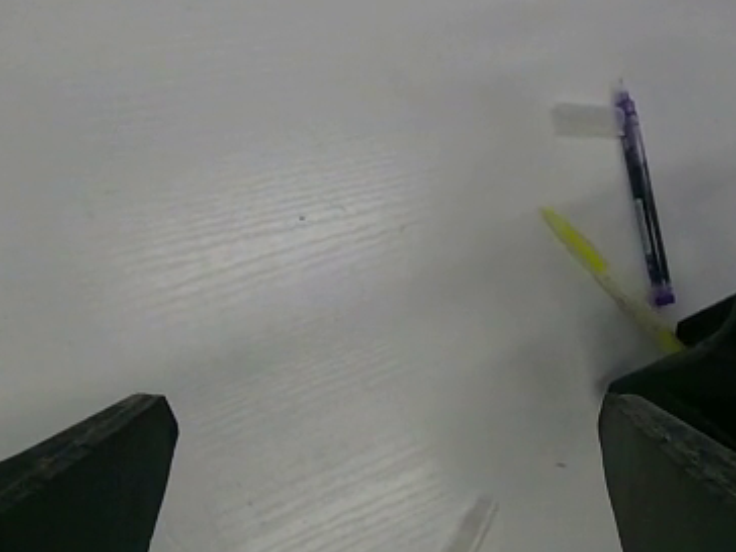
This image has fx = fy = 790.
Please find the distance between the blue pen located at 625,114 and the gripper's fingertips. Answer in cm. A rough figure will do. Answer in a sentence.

Measured at the fingertips, my distance to the blue pen located at 625,114 is 32cm.

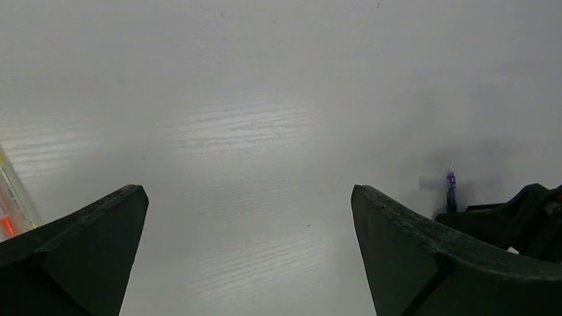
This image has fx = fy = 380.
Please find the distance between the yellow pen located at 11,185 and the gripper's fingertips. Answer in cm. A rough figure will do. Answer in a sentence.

Measured at the fingertips, my distance to the yellow pen located at 11,185 is 20cm.

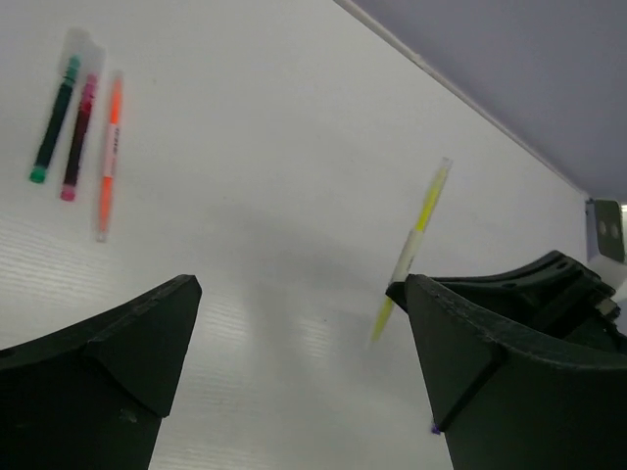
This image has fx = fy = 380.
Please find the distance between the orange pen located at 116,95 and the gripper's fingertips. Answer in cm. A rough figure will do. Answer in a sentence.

Measured at the fingertips, my distance to the orange pen located at 116,95 is 29cm.

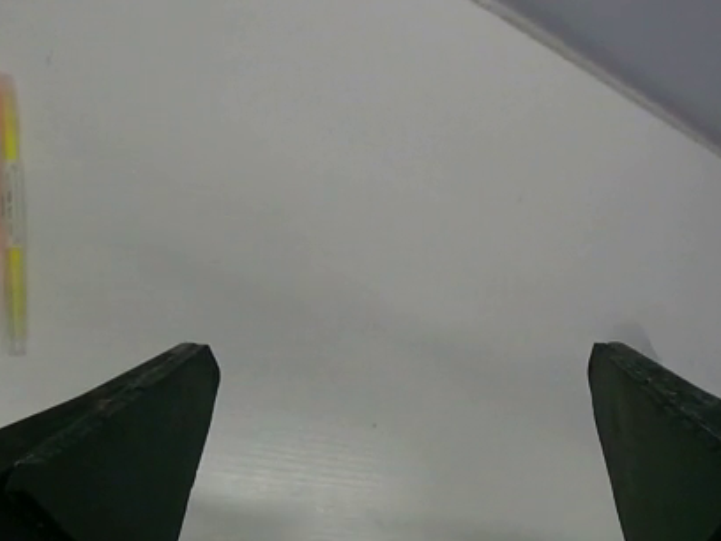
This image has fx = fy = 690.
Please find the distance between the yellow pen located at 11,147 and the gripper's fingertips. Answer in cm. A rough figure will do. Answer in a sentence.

Measured at the fingertips, my distance to the yellow pen located at 11,147 is 31cm.

